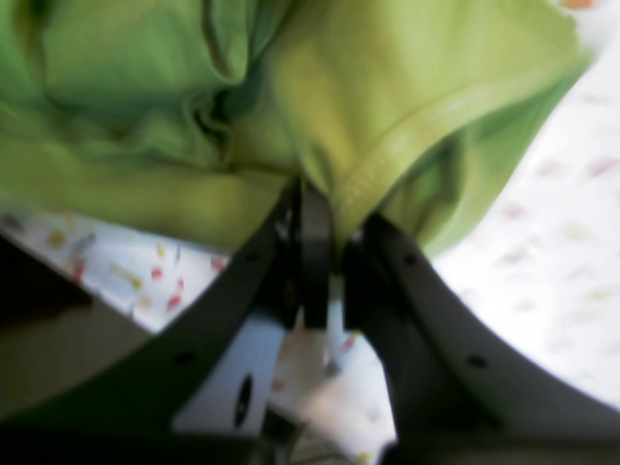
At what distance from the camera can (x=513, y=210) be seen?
0.18 metres

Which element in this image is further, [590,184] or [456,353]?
[590,184]

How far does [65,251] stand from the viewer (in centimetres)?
27.4

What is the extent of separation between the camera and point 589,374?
182mm

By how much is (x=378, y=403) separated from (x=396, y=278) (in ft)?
0.56

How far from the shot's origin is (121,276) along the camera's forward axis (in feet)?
0.86

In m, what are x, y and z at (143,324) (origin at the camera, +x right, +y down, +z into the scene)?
(-0.116, 0.064, 0.253)

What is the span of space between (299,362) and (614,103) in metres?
0.22

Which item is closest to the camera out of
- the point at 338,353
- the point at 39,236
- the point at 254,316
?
the point at 254,316

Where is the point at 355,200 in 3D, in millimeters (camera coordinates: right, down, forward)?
(13, -9, 102)

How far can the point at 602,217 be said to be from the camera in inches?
6.77

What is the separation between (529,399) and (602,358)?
187 mm

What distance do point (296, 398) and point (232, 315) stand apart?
187mm

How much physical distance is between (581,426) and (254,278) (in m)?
0.06

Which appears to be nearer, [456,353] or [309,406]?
[456,353]

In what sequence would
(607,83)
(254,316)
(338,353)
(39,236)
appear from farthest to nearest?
1. (39,236)
2. (338,353)
3. (607,83)
4. (254,316)

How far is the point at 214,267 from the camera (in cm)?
24.0

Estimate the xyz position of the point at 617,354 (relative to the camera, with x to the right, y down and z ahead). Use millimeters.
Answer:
(163, 65, 177)

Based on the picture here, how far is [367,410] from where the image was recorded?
21.7cm

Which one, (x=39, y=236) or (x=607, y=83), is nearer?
(x=607, y=83)

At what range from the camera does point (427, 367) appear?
0.06 m

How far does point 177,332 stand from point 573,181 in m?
0.20

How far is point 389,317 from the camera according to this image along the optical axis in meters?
0.08
